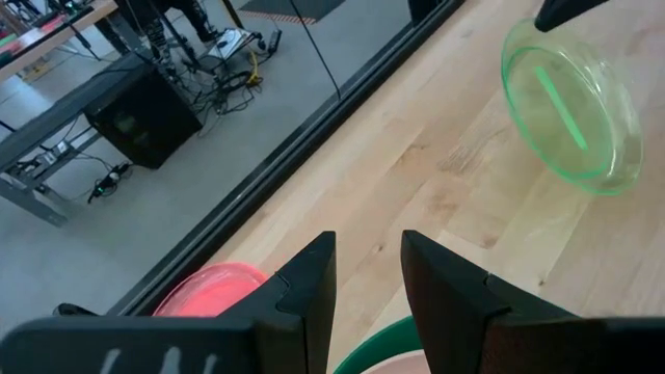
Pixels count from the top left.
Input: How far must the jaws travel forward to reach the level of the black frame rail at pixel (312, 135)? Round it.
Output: Around 36 cm to go.
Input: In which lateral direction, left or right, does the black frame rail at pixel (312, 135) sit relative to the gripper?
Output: The black frame rail at pixel (312, 135)? left.
